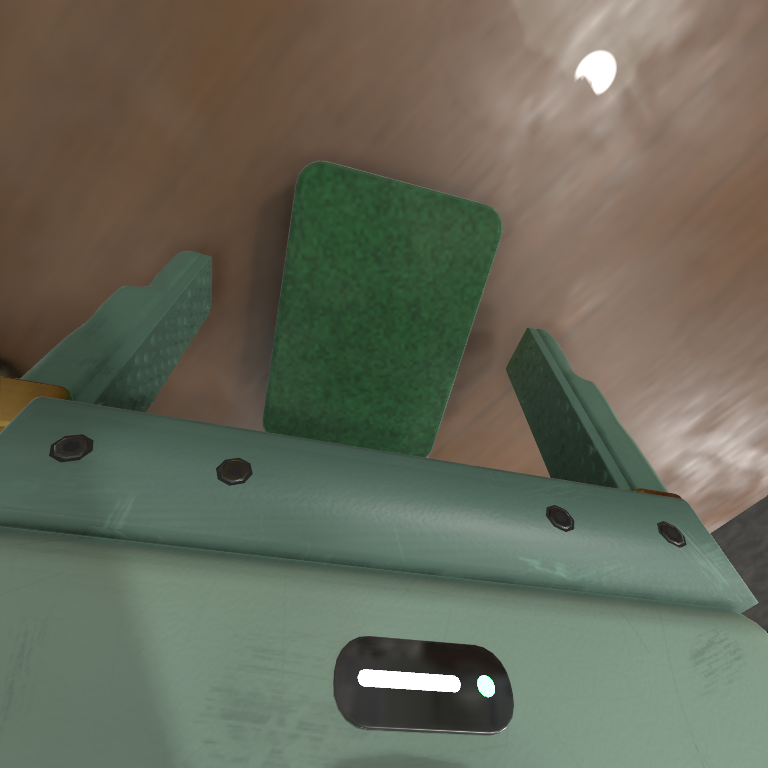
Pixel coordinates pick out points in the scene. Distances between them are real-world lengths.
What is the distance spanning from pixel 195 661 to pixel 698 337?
0.22m

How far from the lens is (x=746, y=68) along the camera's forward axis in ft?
0.48

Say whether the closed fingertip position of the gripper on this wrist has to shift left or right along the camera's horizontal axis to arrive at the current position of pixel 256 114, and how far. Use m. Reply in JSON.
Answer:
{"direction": "left", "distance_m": 0.039}

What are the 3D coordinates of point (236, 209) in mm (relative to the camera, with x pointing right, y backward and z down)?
(-53, -151, -63)

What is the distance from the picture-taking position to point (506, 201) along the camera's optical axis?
0.16 metres

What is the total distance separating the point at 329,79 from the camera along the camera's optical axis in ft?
0.45

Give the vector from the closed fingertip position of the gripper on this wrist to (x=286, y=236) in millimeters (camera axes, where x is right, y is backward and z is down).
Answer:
(-32, -6, -31)

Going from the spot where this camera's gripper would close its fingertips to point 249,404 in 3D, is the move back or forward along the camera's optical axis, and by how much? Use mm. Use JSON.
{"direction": "forward", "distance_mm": 31}

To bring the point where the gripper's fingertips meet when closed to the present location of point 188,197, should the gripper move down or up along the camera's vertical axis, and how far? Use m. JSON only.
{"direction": "up", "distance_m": 0.042}

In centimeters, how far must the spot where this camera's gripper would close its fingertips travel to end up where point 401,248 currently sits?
2.9

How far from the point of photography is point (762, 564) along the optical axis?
135.9 cm

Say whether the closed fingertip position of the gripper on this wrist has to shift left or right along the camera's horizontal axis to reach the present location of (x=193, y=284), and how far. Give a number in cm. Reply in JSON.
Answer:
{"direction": "left", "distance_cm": 5.2}

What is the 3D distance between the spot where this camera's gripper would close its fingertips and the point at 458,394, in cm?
6.0

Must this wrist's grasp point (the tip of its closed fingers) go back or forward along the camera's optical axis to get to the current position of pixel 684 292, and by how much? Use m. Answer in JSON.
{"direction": "forward", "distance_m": 0.026}

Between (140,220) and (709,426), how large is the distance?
265mm

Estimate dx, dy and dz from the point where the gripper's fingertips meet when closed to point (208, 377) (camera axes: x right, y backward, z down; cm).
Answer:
(-7.0, -2.5, 2.1)

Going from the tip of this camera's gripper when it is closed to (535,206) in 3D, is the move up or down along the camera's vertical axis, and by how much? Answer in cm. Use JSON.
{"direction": "up", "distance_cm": 4.3}

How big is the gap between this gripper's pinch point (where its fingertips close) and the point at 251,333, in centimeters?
5.3

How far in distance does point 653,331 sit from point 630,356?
14 millimetres

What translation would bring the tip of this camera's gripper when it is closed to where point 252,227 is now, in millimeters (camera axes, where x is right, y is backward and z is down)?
(-44, -3, -34)
